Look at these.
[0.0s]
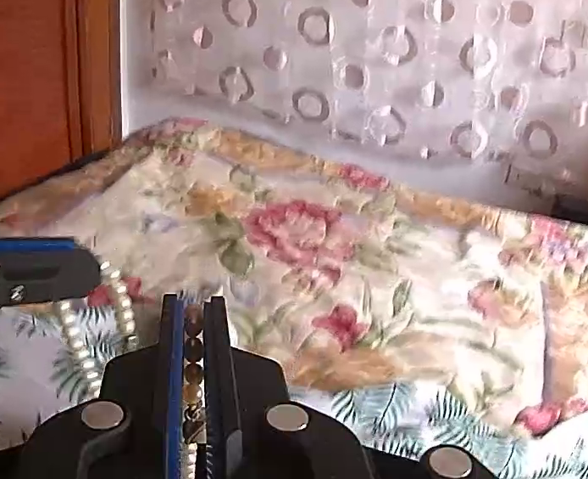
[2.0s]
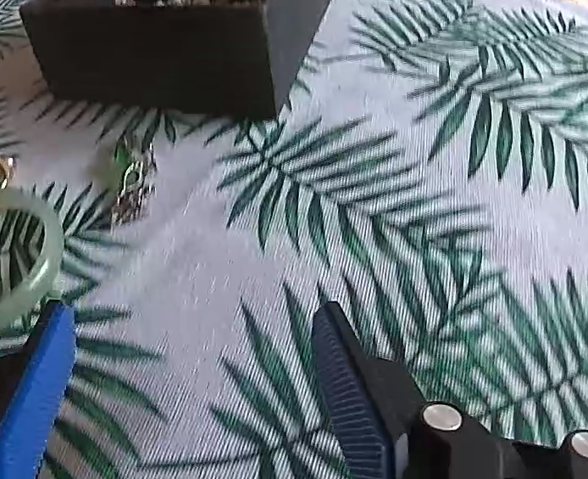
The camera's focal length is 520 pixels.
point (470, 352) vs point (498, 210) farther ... point (498, 210)
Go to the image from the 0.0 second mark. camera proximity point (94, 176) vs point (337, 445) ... point (337, 445)
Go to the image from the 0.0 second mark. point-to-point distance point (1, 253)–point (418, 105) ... 195.8 cm
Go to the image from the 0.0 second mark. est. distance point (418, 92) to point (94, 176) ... 128.7 cm
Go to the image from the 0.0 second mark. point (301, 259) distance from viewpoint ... 106.5 cm
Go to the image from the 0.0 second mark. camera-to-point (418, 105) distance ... 194.8 cm
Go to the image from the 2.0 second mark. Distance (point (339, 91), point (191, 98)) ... 7.0 cm
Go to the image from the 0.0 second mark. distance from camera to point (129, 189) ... 114.0 cm
